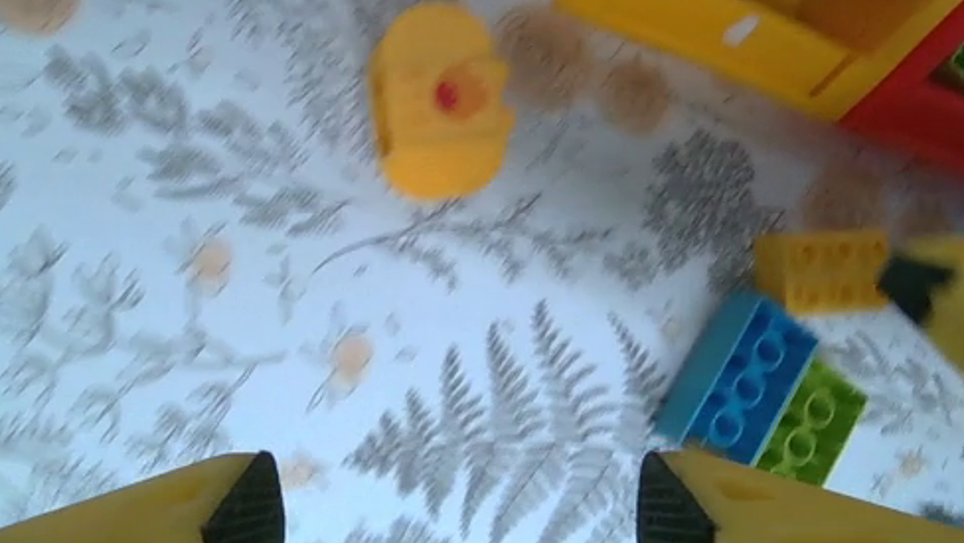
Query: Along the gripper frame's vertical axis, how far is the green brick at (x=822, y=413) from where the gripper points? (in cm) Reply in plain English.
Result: The gripper should go 12.9 centimetres down.
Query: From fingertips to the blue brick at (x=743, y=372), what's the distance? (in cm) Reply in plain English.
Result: Something like 21.9 centimetres.
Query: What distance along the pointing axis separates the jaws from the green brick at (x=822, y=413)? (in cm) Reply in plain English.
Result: 16.1 centimetres more.
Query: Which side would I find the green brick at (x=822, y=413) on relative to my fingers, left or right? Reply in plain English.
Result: Right!
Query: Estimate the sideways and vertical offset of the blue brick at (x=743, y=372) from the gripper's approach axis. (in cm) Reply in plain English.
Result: Move the gripper 10.7 centimetres right and 10.6 centimetres down.
